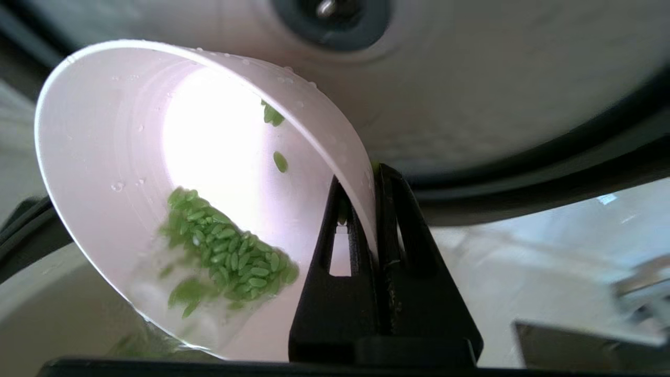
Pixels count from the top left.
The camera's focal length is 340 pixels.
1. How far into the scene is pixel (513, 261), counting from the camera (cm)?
Roughly 49.6 cm
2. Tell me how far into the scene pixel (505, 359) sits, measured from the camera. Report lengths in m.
Roughly 0.420 m
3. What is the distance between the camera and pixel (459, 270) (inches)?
Roughly 18.6 in
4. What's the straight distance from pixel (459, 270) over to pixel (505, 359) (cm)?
Roughly 12.0 cm
